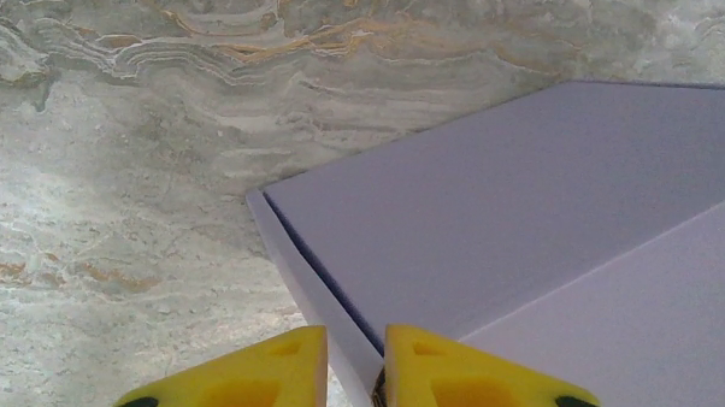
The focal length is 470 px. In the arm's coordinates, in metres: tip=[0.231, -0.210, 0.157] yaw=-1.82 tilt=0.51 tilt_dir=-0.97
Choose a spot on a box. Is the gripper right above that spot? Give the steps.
Box: pixel (543, 230)
Spot straight below the gripper: (292, 276)
Error right in the picture ≈ 0.070 m
Error up in the picture ≈ 0.015 m
Picture right, in the arm's axes = (cos(yaw), sin(yaw)) = (cos(-1.82), sin(-1.82)) = (-0.247, -0.969)
Picture up, in the arm's axes = (-sin(yaw), cos(yaw)) = (0.969, -0.247)
Move = error right * picture right + error up * picture up = 0.070 * (-0.247, -0.969) + 0.015 * (0.969, -0.247) = (-0.003, -0.072) m
New position = tip + move = (0.231, -0.210) + (-0.003, -0.072) = (0.228, -0.282) m
Distance to move = sqrt((-0.003)^2 + (-0.072)^2) = 0.072 m
Lined up (within 0.02 m)? 0.072 >= 0.02, so no
